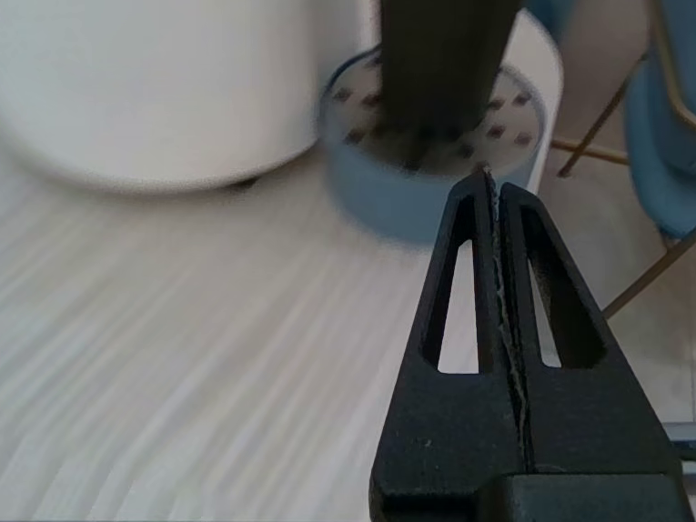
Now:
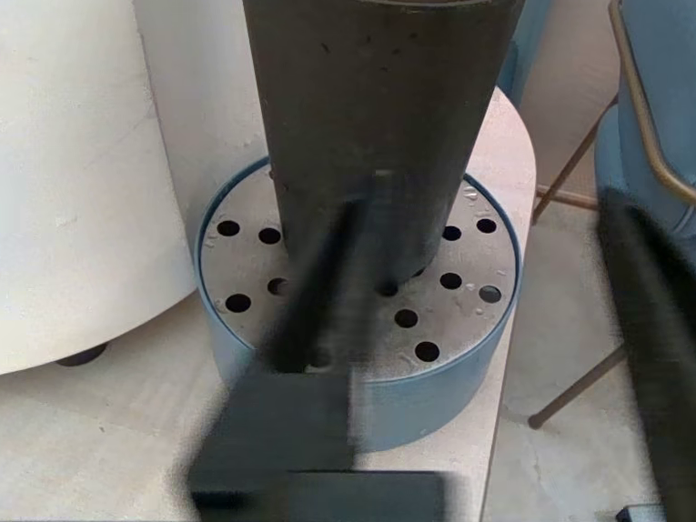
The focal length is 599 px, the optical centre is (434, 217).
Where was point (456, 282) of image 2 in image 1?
[499, 133]
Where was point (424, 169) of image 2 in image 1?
[482, 37]
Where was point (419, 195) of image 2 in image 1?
[478, 57]
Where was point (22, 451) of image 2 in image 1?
[211, 238]
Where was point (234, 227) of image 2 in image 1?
[346, 95]
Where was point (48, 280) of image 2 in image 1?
[235, 118]
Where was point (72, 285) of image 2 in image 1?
[248, 123]
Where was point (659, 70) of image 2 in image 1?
[681, 19]
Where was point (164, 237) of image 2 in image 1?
[304, 96]
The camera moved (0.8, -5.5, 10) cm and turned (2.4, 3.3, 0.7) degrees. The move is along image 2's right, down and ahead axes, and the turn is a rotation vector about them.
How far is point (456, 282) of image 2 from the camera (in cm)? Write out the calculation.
Same point in image 1: (499, 133)
Lens distortion: small
Corrected for the turn = (499, 133) rotated by (-2.4, -3.3, -0.7) degrees = (463, 158)
Disparity in y = 158 - 282 = -124 px
Pixels from centre = 158 - 217 = -59 px
Depth = (focal length × move down - pixels from centre × move ahead) / disparity = (599 × (-5.5) - (-59) × 10) / (-124) = (-3294.5 - (-590)) / (-124) = -2704.5 / (-124) = 21.8 cm
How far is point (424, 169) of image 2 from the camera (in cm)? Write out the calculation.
Same point in image 1: (482, 37)
Lens distortion: small
Corrected for the turn = (482, 37) rotated by (-2.4, -3.3, -0.7) degrees = (445, 64)
Disparity in y = 64 - 169 = -105 px
Pixels from centre = 64 - 217 = -153 px
Depth = (focal length × move down - pixels from centre × move ahead) / disparity = (599 × (-5.5) - (-153) × 10) / (-105) = (-3294.5 - (-1530)) / (-105) = -1764.5 / (-105) = 16.8 cm
